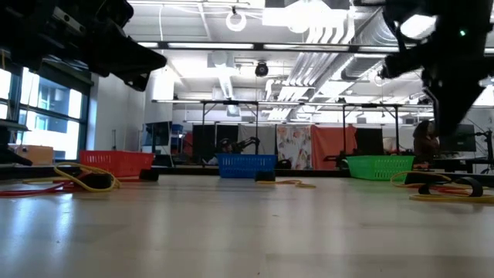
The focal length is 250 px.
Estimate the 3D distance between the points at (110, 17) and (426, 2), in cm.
39.8
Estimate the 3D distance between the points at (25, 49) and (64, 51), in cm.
12.8
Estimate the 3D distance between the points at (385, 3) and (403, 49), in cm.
6.4
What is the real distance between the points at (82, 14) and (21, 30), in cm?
9.0
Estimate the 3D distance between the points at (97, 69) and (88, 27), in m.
0.056
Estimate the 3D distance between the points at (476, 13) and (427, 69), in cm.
8.2
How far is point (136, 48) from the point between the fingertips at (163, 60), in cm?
3.5
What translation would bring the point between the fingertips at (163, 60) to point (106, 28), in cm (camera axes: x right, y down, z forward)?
-6.2, -3.3, -1.7
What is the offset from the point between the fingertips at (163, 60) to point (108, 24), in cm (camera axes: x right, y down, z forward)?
-6.0, -3.8, -1.6
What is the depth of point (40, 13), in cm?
24.1
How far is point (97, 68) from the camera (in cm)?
33.9
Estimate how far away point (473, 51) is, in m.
0.314
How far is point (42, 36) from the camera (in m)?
0.241
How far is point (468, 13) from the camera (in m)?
0.309
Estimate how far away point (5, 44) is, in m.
0.352
